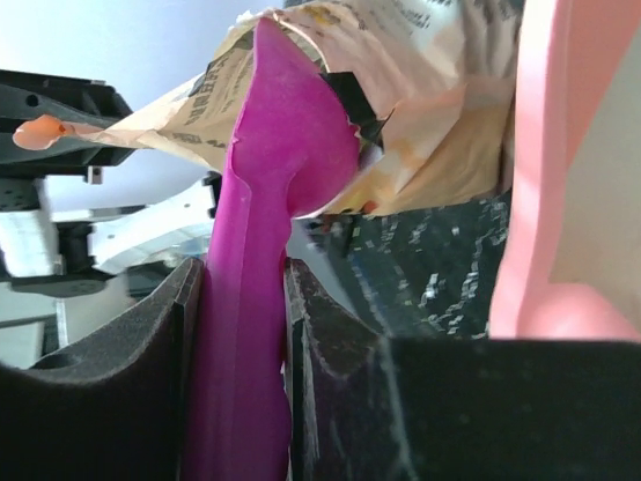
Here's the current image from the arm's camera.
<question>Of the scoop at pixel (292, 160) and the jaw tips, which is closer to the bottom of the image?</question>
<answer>The jaw tips.</answer>
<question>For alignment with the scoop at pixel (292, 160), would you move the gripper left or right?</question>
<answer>Right.</answer>
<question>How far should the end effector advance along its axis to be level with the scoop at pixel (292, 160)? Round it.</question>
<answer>4 cm.</answer>
